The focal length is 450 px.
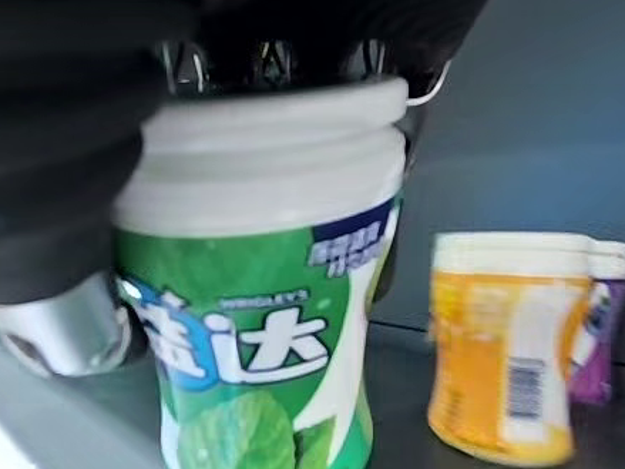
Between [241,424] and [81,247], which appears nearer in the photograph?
[81,247]

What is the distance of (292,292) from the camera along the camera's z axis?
0.259 feet

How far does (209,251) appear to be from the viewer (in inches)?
2.88

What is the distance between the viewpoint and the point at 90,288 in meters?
0.076

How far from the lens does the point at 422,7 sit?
0.073 meters

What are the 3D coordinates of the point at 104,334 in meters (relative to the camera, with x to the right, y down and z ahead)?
(-0.040, 0.019, 0.082)

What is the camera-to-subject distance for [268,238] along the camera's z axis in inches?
2.89

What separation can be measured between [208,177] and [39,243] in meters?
0.026

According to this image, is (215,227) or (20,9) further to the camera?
(215,227)

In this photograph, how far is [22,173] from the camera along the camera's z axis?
0.171 ft

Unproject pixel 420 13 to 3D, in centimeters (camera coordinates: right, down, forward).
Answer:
(1.6, -3.4, 7.5)

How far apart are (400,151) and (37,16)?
0.193 ft

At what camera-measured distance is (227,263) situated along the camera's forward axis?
0.243 ft

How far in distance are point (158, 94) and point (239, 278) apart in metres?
0.031

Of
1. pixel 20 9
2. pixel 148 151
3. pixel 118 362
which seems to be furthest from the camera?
pixel 118 362

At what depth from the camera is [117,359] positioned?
87 mm

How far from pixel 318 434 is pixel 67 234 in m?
0.066
